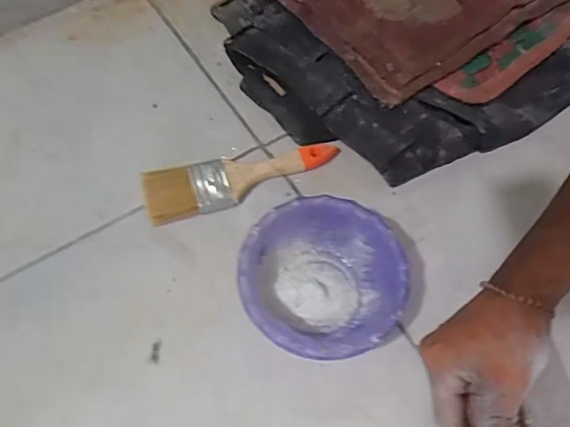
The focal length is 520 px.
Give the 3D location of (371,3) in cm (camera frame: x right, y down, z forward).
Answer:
(9.4, -22.7, 56.2)

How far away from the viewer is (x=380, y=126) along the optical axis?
500 millimetres

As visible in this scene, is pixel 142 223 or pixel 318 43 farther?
pixel 318 43

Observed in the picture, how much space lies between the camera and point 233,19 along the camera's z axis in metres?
0.57

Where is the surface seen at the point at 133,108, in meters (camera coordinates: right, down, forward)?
(-0.153, -0.106, 0.529)

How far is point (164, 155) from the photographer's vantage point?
507 millimetres

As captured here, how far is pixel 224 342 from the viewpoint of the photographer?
0.43 metres

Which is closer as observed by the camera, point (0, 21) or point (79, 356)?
point (79, 356)

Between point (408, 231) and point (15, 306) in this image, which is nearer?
point (15, 306)

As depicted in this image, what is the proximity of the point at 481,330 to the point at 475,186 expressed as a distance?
20.4cm

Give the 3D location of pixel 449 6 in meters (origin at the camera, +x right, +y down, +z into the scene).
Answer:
(0.181, -0.229, 0.577)

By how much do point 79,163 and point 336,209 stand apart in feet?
0.83

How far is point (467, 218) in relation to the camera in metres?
0.48

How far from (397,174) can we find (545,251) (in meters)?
0.18

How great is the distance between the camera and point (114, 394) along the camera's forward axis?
1.331 feet

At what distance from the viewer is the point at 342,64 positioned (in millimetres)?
530

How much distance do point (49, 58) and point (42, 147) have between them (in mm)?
109

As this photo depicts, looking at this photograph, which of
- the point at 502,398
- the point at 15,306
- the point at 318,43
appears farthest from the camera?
the point at 318,43

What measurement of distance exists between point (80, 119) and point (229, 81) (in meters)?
0.15

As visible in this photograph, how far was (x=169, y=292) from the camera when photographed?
0.44 meters

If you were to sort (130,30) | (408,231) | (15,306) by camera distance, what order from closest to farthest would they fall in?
(15,306)
(408,231)
(130,30)

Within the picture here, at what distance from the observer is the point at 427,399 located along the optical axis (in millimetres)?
409

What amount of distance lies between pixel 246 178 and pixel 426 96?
0.20 meters
